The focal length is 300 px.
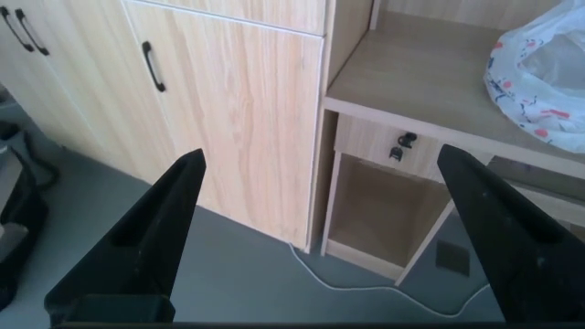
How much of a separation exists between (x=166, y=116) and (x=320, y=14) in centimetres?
51.3

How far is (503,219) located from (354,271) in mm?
997

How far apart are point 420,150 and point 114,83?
0.770 meters

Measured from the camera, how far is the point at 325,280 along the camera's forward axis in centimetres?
100.3

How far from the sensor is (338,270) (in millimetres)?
1021

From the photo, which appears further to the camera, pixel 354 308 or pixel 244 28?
pixel 354 308

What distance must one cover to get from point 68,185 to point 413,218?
4.350 ft

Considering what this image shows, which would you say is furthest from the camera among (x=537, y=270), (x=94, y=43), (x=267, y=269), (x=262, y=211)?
(x=267, y=269)

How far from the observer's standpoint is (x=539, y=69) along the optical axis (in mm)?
605

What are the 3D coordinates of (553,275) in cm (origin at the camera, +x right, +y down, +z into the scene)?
(6.2, 2.5, 7.1)

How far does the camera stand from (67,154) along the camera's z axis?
1.290 meters

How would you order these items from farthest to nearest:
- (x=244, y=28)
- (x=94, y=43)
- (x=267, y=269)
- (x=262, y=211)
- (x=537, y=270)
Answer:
(x=267, y=269), (x=262, y=211), (x=94, y=43), (x=244, y=28), (x=537, y=270)

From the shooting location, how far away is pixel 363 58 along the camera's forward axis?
65.6 centimetres

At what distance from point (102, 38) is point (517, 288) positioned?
33.71 inches

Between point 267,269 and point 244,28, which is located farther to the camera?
point 267,269

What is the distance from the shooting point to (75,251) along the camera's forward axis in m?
1.037

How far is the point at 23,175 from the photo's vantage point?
3.232 ft

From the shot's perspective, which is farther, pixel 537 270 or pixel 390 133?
pixel 390 133

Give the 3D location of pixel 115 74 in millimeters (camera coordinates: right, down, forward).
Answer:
(-453, -247, 761)

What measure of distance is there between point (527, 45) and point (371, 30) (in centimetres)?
32.3

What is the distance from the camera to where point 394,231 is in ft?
3.269

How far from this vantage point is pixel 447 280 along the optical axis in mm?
1004

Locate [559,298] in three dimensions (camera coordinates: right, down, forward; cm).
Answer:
(6.2, 3.0, 7.0)
